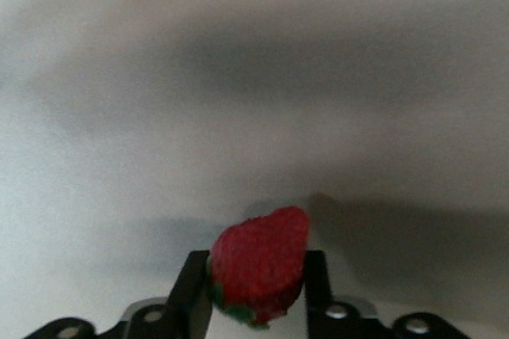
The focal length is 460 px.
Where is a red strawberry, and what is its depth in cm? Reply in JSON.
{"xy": [255, 262], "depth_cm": 13.3}
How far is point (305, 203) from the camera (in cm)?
15.3
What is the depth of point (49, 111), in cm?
20.5
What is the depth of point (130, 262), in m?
0.212
